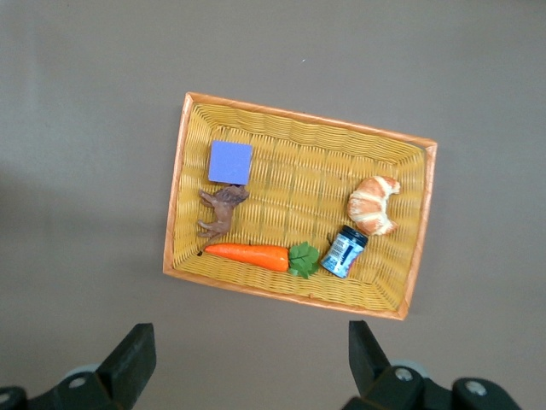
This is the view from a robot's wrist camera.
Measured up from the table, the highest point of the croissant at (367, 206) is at 4.3 centimeters.
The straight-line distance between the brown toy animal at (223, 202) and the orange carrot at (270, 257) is 11.8 centimeters.
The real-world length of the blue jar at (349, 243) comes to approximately 7.7 centimeters.
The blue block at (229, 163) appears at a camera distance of 49.7 centimeters.
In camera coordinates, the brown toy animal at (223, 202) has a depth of 53.7 centimeters.
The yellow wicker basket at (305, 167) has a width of 38.8 centimeters.
